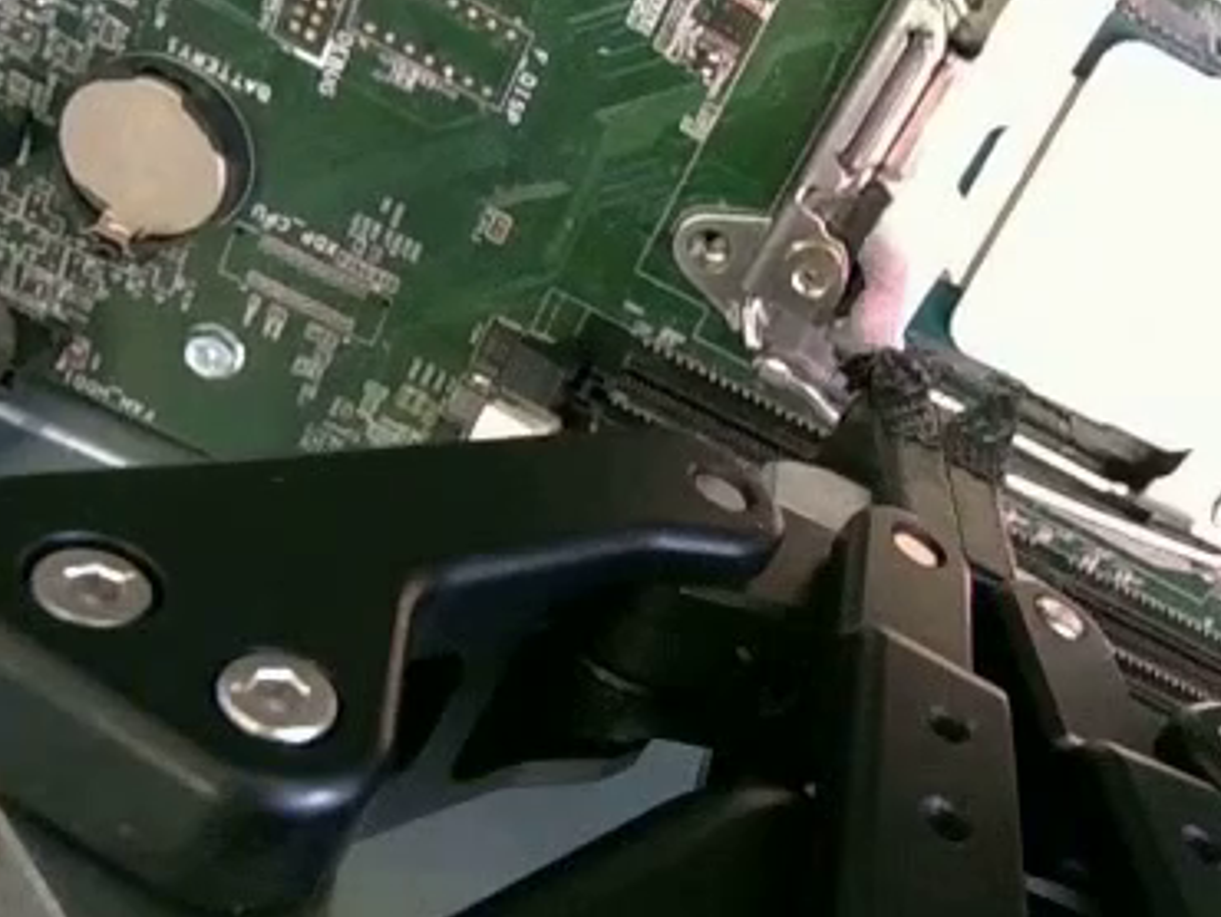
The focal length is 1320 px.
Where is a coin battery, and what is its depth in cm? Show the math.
Pixel: (153, 143)
Edges: (125, 61), (184, 236)
Size in pixels = √((184 − 125)² + (236 − 61)²) = 185 px
Physical size ≈ 2.1 cm
Distance from the camera = focal length × physical size ÷ size in pixels = 1320 × 2.1 ÷ 185 = 15.0 cm
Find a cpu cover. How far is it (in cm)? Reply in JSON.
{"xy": [843, 130], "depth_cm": 15.7}
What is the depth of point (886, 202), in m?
0.160
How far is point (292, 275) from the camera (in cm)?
17.2
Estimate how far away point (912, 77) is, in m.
0.152
